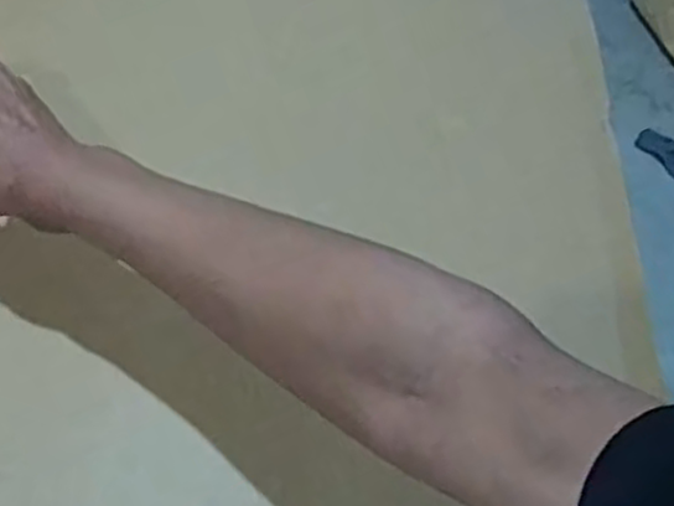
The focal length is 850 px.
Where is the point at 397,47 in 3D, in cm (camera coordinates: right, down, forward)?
(4.8, -15.9, 67.9)

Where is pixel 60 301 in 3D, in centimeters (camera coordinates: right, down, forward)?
(-16.6, 3.1, 51.8)

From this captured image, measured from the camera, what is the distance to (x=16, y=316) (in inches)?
20.11

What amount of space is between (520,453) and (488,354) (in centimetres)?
4.2

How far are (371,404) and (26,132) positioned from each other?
25.5cm

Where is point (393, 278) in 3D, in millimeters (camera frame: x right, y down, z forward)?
(23, 11, 338)

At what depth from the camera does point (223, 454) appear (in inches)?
17.75

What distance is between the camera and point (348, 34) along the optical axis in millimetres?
692

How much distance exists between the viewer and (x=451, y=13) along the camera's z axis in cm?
67.3

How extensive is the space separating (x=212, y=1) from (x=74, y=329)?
32.9 centimetres

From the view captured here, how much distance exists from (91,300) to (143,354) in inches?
2.11

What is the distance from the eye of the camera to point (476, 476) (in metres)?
0.291

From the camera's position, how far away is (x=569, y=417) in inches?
10.76

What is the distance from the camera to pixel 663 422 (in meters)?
0.264

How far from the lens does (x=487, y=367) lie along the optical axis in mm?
302

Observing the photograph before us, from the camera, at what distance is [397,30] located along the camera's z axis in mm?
681

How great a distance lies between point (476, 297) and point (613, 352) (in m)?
0.191

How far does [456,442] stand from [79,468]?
0.774ft
